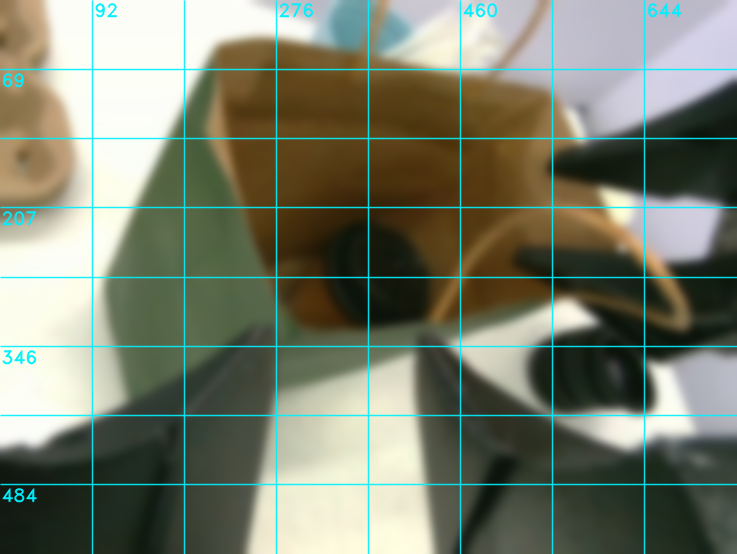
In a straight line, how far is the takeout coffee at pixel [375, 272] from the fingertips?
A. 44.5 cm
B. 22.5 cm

B

